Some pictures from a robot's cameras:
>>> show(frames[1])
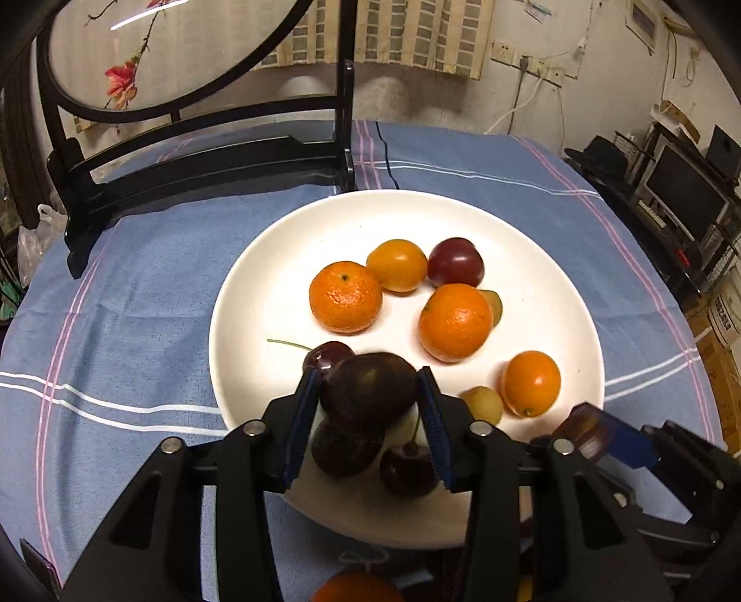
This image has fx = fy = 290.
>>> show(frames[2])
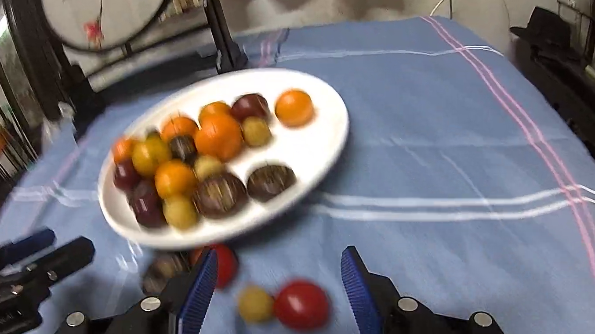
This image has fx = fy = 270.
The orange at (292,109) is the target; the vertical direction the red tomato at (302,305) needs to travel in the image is up.
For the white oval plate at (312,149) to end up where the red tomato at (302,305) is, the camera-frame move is 1.7 cm to the left, 9.4 cm down and 10.9 cm back.
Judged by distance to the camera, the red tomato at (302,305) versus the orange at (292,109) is closer.
